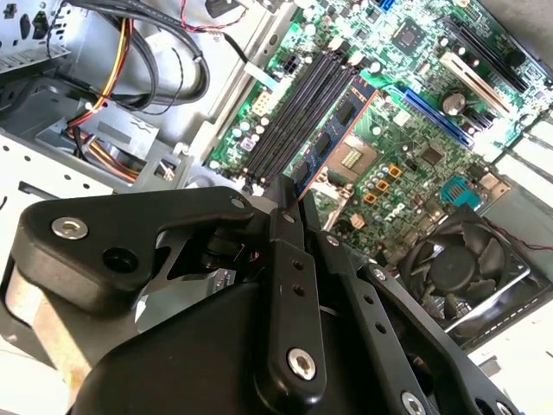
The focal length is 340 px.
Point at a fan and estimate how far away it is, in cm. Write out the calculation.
Pixel: (458, 264)
Edges: (428, 236), (502, 312)
Size in pixels = √((502 - 428)² + (312 - 236)²) = 106 px
Actual size ≈ 9.2 cm
Distance from the camera = focal length × actual size / size in pixels = 340 × 9.2 / 106 = 29.5 cm
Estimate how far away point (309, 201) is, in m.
0.146
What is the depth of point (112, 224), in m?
0.076
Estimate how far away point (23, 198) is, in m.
0.189
